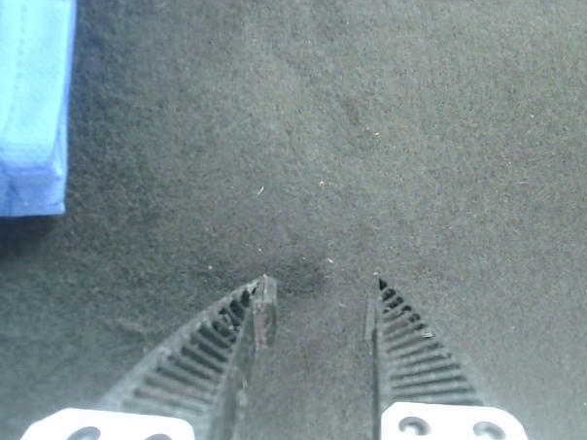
Prompt: Depth estimate for the surface at x=524, y=92, please. Say it as you would aloud.
Response: One hundred eighty-one millimetres.

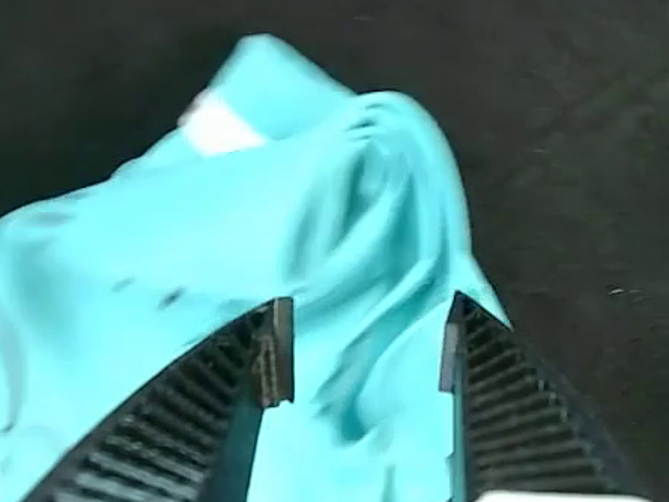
Prompt: Depth estimate for the surface at x=336, y=32, please. Say it as you would aloud.
Response: One hundred seventy-nine millimetres.

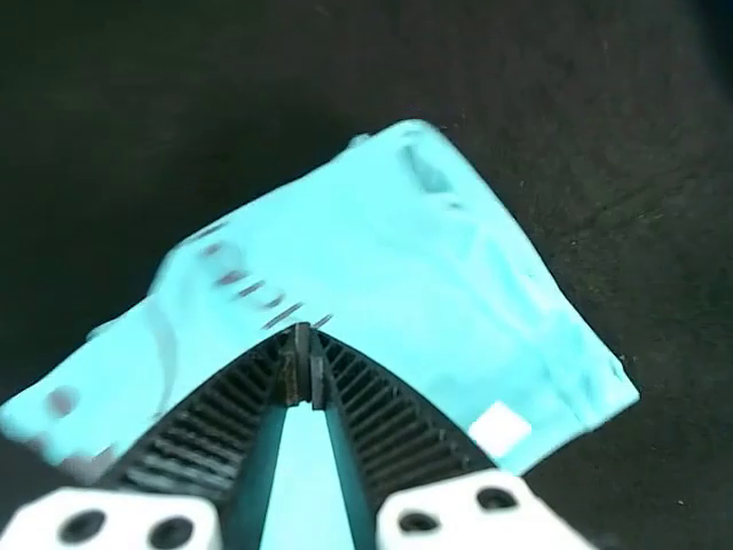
Prompt: Depth estimate for the surface at x=28, y=490, please. Say it as you would aloud.
Response: One hundred ninety-eight millimetres.

